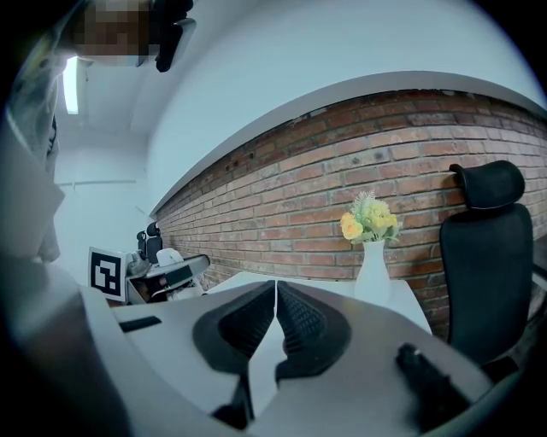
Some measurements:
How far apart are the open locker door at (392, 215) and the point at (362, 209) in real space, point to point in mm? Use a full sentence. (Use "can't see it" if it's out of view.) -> can't see it
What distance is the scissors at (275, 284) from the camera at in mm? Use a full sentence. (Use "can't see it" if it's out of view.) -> can't see it
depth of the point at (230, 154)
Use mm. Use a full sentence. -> The distance between the lens and the point at (230, 154) is 716 millimeters.
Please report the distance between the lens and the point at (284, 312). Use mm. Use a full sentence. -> The depth of the point at (284, 312) is 90 millimeters.
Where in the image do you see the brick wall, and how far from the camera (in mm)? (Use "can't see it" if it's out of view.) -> (299, 197), 526 millimeters
